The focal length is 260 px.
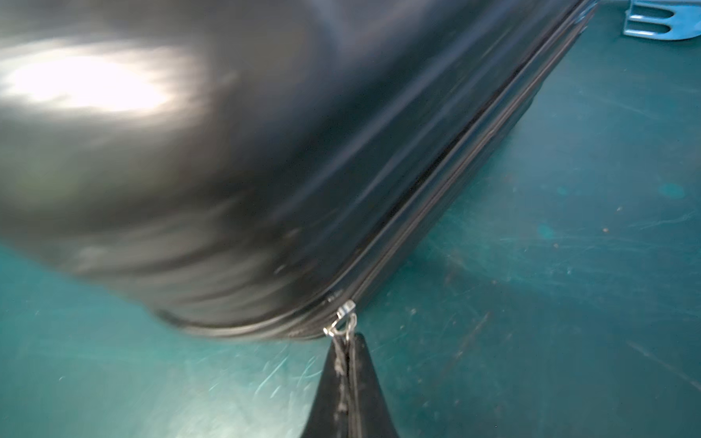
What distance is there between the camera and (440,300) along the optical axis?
22.0 cm

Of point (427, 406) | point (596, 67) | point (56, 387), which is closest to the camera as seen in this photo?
point (427, 406)

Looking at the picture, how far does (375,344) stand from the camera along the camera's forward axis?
0.210m

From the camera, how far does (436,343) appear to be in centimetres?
20.6

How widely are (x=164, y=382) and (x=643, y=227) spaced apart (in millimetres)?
409

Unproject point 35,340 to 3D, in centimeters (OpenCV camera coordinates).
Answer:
(-29.1, 10.5, 23.5)

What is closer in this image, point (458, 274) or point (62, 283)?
point (458, 274)

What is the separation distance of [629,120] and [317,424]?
1.292 feet

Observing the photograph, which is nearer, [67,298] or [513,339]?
[513,339]

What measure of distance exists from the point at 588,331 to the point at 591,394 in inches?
1.51

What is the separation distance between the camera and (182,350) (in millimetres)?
220

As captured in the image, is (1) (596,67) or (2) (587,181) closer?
(2) (587,181)

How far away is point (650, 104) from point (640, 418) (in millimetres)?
290

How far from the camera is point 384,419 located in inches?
2.64

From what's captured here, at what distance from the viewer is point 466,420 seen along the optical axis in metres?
0.184

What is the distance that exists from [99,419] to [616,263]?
16.60 inches

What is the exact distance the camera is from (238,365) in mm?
211

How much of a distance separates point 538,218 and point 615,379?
116 mm

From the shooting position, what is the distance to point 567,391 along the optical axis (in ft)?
0.611

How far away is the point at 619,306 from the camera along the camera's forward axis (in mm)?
205

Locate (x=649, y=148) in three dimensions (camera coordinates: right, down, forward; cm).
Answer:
(28.7, -6.3, 26.4)

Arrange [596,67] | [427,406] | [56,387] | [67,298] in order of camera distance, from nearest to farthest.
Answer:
1. [427,406]
2. [56,387]
3. [67,298]
4. [596,67]

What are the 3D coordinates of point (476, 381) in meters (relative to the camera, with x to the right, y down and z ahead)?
(0.088, 0.107, 0.193)
